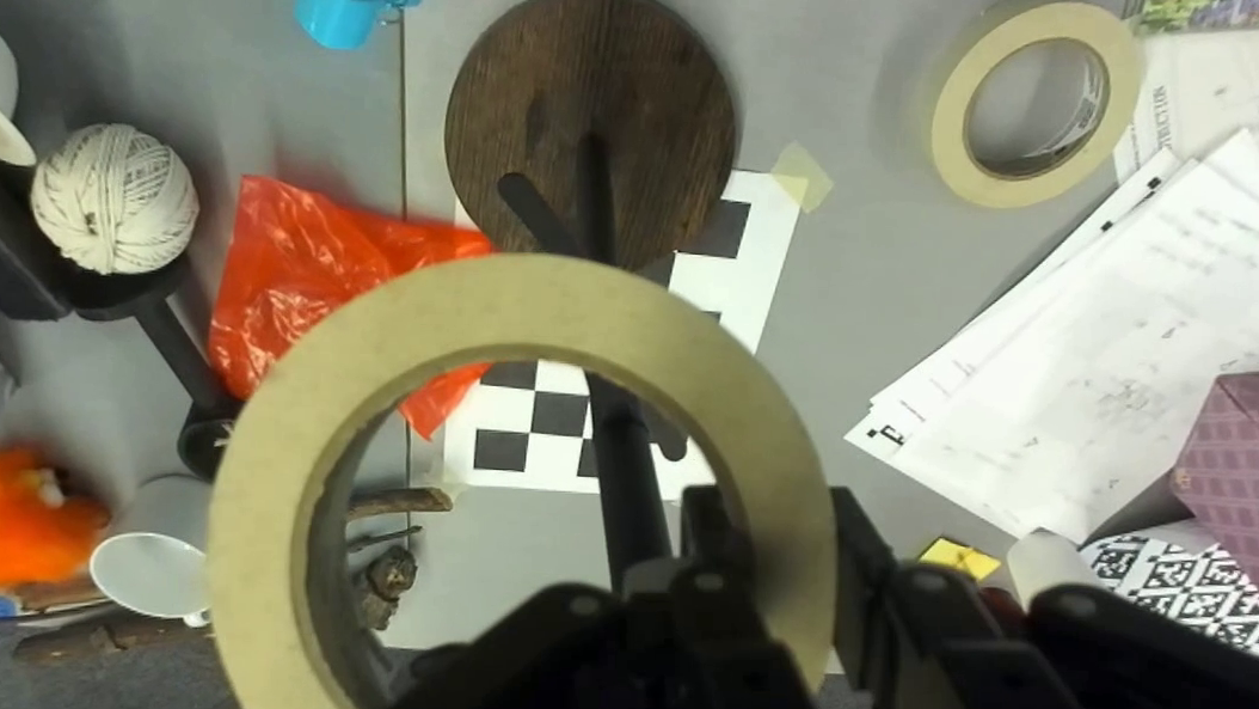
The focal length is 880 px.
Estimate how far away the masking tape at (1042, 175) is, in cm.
52.3
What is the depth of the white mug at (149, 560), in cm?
67.0
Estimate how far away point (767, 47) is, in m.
0.50
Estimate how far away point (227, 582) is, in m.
0.15
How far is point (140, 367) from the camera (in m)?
0.62
